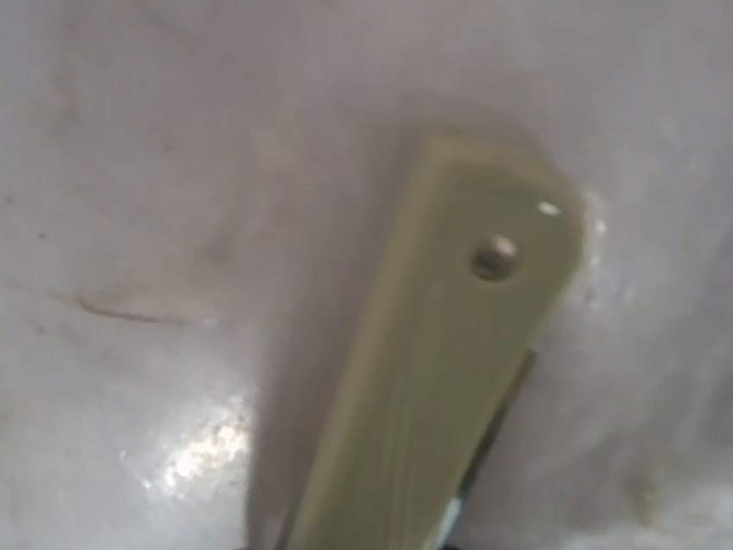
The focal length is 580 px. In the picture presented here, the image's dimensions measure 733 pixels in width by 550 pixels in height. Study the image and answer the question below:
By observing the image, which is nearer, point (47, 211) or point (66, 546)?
point (47, 211)

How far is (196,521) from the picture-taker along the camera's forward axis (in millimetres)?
98

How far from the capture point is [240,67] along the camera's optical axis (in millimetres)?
68

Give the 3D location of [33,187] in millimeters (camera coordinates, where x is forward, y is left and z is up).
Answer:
(75, 44, 11)

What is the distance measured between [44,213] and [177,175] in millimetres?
19

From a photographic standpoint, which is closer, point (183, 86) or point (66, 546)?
point (183, 86)

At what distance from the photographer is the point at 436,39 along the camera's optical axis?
6.7 centimetres

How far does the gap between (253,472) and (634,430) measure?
5.8cm

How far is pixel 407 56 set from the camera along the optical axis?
68 millimetres

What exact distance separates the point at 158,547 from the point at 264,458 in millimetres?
27

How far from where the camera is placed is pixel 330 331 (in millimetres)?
83

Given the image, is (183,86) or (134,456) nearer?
(183,86)

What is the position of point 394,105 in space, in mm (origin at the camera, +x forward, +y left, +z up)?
(70, -3, 19)

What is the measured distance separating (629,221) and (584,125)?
0.044ft

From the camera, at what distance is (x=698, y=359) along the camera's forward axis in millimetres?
82

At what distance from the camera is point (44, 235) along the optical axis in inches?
3.06

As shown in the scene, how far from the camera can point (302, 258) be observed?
3.07 inches

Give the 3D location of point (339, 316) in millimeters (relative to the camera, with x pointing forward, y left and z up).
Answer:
(81, 4, -5)

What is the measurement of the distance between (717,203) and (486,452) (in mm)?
45

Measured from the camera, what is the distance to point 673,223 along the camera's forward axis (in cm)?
7.5
